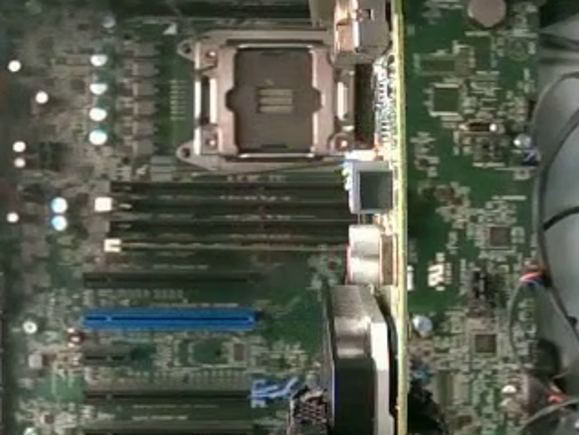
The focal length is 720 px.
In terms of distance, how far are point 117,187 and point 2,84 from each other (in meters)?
0.078

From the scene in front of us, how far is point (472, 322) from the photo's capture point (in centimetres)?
38.6

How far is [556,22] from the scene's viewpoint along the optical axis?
1.293 feet

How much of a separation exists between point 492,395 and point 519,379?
0.017 metres

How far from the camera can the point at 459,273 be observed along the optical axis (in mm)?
386

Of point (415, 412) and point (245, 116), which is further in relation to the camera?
point (245, 116)

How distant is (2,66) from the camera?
0.387 metres

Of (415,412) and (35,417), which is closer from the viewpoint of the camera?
(415,412)

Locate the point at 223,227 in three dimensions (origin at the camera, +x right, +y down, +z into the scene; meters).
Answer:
(-0.034, 0.005, 0.385)

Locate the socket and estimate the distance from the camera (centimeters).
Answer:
(271, 101), 38.4 centimeters

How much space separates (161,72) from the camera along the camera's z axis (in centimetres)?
38.8

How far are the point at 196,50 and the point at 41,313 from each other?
0.163m

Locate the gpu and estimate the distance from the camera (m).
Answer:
(375, 307), 0.147 m

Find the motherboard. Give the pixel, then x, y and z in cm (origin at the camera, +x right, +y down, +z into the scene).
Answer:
(481, 127), at (10.1, -4.8, 37.3)

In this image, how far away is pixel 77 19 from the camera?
0.389 meters

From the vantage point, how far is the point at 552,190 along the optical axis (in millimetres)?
390

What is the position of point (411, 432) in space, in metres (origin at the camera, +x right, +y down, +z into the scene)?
(0.023, 0.041, 0.135)

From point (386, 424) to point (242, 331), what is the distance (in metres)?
0.262

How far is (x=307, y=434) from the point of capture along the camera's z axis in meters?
0.135
